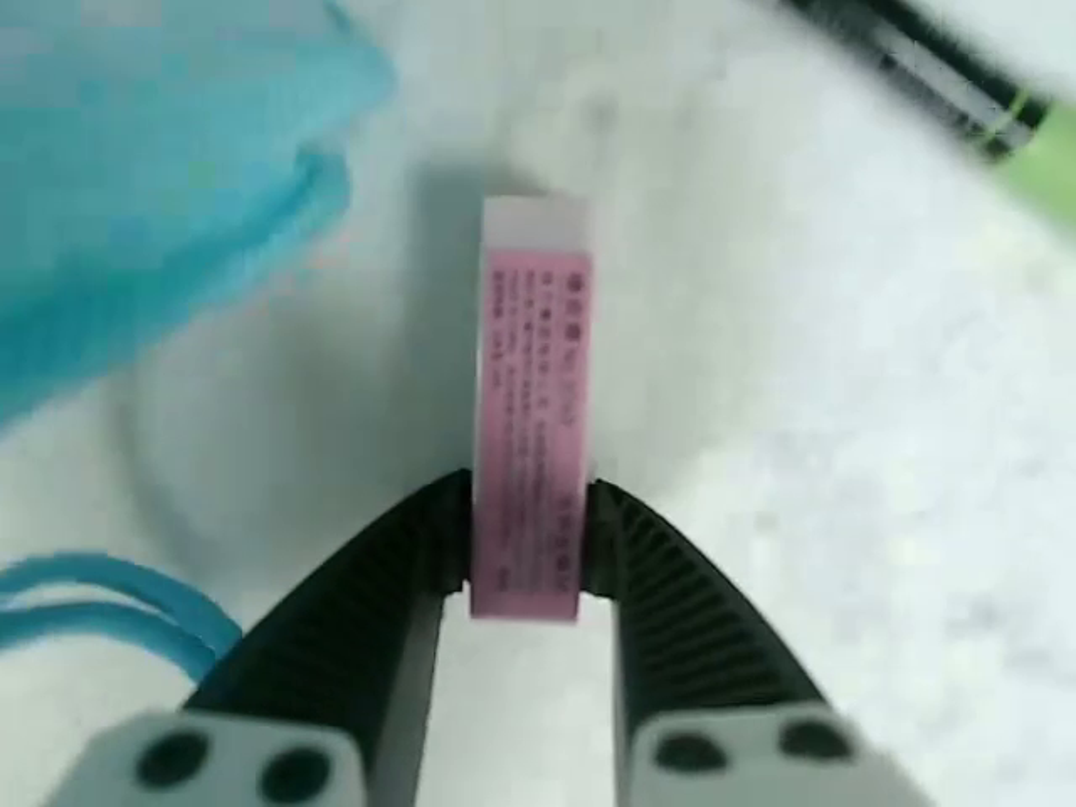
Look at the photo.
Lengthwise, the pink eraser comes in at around 6.5 centimetres.
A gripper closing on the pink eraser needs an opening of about 1.7 centimetres.
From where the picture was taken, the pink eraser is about 11.4 centimetres away.
